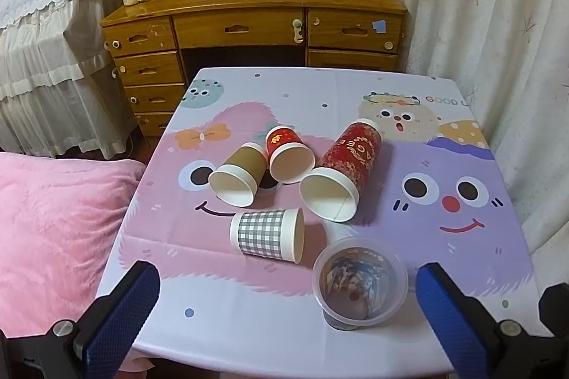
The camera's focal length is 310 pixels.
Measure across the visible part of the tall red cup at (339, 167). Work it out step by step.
Actual span ~ 9.0 cm
Opposite edges: (321, 160), (368, 178)
Apparent span = sqrt((368 - 321)**2 + (178 - 160)**2) = 50 px
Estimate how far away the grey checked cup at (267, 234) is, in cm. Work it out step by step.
Actual span ~ 7.7 cm
Opposite edges: (267, 210), (267, 258)
Apparent span = 258 - 210 = 48 px
Depth = focal length * actual span / apparent span = 310 * 7.7 / 48 = 49.7 cm
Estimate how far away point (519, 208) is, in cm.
56.2
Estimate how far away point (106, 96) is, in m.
1.58
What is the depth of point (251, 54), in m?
1.43
